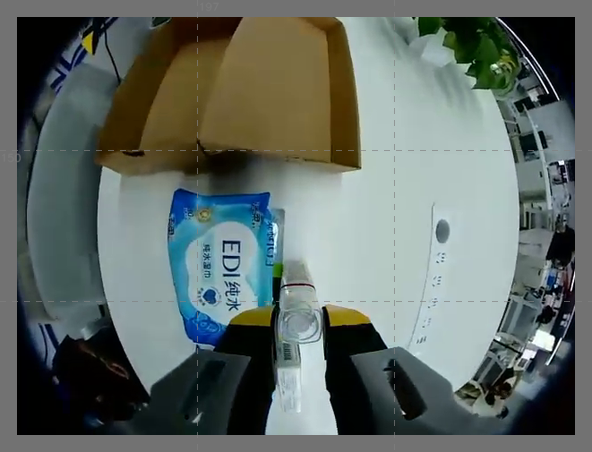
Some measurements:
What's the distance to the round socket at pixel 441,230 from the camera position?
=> 25 centimetres
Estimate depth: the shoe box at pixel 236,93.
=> 14 centimetres
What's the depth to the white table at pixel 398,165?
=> 24 centimetres
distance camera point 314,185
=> 22 centimetres
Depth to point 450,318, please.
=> 26 centimetres
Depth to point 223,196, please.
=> 17 centimetres
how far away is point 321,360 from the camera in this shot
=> 23 centimetres
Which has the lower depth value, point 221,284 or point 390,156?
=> point 221,284
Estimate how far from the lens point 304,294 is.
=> 13 centimetres
